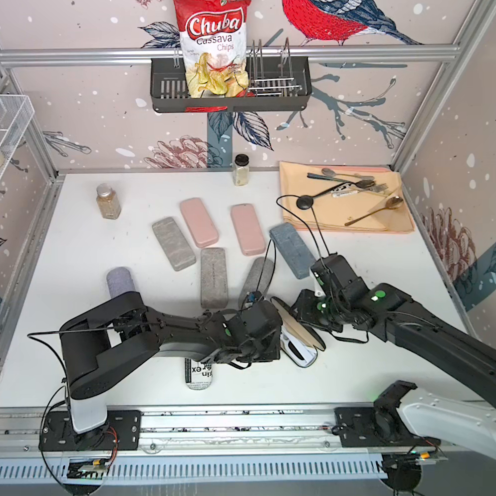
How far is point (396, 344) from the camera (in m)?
0.559
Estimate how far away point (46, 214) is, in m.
1.151
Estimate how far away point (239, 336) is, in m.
0.678
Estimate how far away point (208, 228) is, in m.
1.060
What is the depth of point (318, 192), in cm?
115.3
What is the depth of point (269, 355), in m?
0.757
